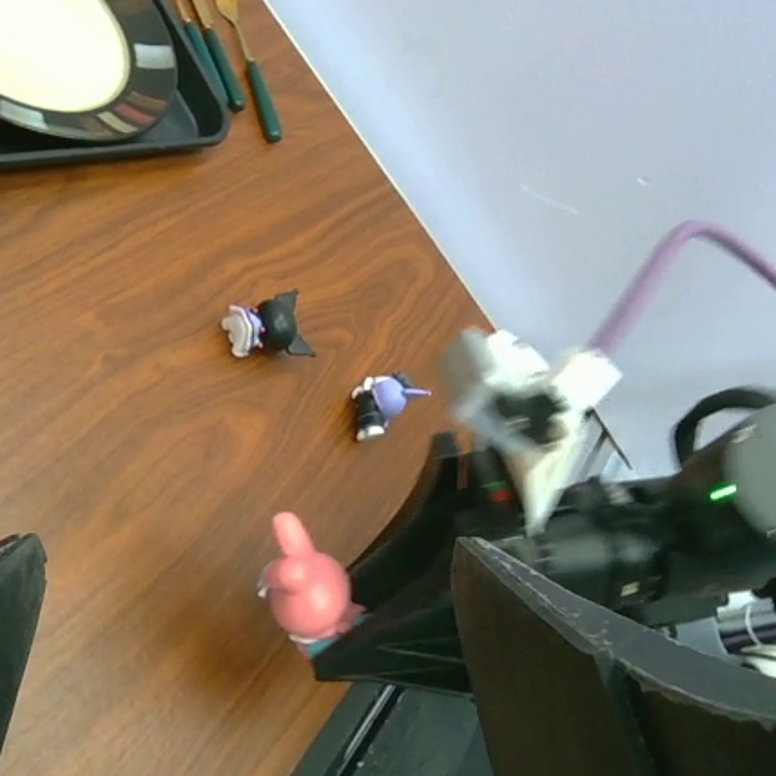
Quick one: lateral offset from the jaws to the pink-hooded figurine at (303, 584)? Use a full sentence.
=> Lining my fingers up with the pink-hooded figurine at (303, 584) takes a sideways move of 17 mm to the right.
